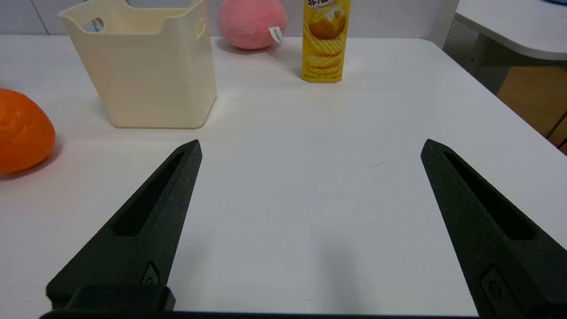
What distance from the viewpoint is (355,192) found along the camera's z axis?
258 mm

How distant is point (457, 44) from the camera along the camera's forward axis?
0.88 m

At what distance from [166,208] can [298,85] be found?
0.37 meters

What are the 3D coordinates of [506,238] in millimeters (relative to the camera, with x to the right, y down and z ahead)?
(55, 19, 72)

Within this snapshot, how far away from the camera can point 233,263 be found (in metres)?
0.20

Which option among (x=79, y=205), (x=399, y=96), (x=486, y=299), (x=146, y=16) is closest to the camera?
(x=486, y=299)

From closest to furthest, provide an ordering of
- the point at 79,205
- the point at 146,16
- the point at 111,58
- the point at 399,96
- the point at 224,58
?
1. the point at 79,205
2. the point at 111,58
3. the point at 146,16
4. the point at 399,96
5. the point at 224,58

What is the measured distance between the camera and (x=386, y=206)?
0.804 feet

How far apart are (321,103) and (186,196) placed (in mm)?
307

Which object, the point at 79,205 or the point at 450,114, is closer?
the point at 79,205

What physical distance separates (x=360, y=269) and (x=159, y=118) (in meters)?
0.26

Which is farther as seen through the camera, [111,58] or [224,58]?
[224,58]

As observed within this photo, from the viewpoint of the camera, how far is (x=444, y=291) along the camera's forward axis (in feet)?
0.62

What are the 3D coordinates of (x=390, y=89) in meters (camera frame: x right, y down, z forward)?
(0.152, -0.105, 0.418)

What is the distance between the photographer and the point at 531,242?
2.78 inches

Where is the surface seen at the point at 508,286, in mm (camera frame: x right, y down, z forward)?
(53, 30, 68)

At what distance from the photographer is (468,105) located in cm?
38.3

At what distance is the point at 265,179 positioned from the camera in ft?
0.89

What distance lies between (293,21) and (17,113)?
485 mm

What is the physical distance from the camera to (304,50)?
407 millimetres

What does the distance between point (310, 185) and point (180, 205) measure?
7.02 inches

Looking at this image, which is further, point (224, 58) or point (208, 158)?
point (224, 58)

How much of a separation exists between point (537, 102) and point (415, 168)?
7.090 feet
